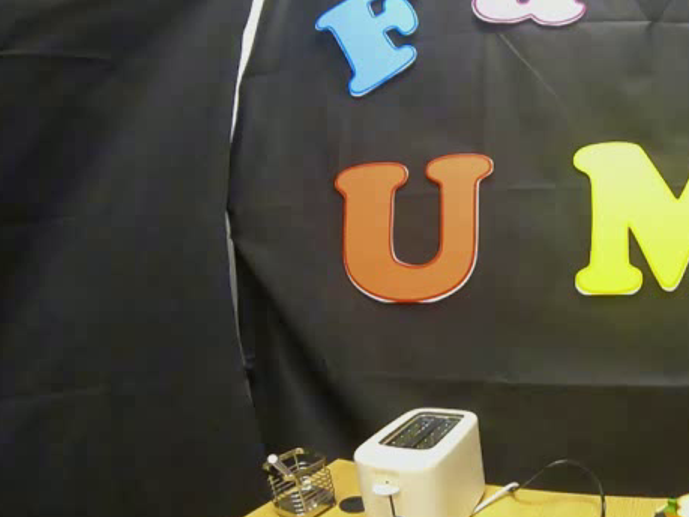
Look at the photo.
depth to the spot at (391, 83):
0.884 metres
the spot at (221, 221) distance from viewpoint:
0.999 metres
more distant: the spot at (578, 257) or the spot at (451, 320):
The spot at (451, 320)
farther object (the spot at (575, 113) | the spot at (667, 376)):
The spot at (575, 113)
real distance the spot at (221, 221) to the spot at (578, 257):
0.708 metres
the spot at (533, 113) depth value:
0.738 metres
